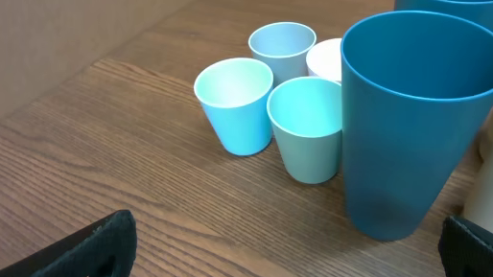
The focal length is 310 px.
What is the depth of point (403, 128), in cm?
16.2
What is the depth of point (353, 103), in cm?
17.9
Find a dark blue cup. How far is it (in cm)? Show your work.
Position in the image: (429, 65)
Edge pixels: (345, 189), (452, 16)
Span in the image = √((452 − 345)² + (189 − 16)²) = 203 px
True span ≈ 14.4 cm
Depth = focal length × true span ÷ span in the image = 310 × 14.4 ÷ 203 = 22.0 cm
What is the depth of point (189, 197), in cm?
30.7
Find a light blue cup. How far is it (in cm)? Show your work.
Position in the image: (233, 85)
Edge pixels: (222, 61), (266, 146)
Span in the image = √((266 − 222)² + (146 − 61)²) = 96 px
True span ≈ 10.1 cm
Depth = focal length × true span ÷ span in the image = 310 × 10.1 ÷ 96 = 32.6 cm
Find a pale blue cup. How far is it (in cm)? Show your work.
Position in the image: (282, 41)
Edge pixels: (258, 59), (316, 39)
Span in the image = √((316 − 258)² + (59 − 39)²) = 61 px
True span ≈ 7.1 cm
Depth = focal length × true span ÷ span in the image = 310 × 7.1 ÷ 61 = 36.1 cm
